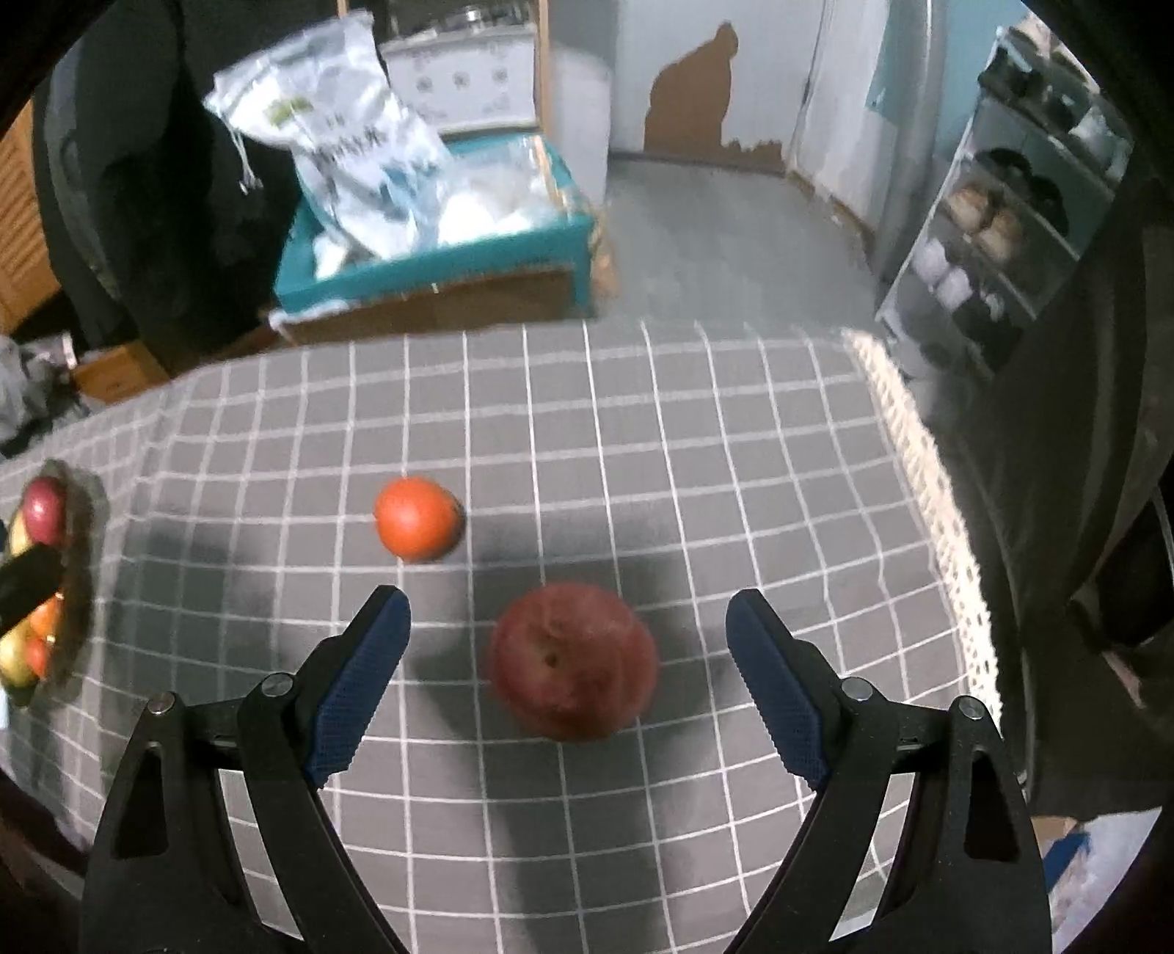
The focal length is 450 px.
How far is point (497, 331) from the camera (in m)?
0.29
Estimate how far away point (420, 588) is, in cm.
23.7
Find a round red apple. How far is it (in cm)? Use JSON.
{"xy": [572, 657], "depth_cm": 16.7}
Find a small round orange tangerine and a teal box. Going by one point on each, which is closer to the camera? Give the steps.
Small round orange tangerine: at (417, 514), depth ≈ 21.4 cm
Teal box: at (564, 243), depth ≈ 42.7 cm
Depths: 21.4 < 42.7
Answer: small round orange tangerine
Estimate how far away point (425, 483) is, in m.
0.23
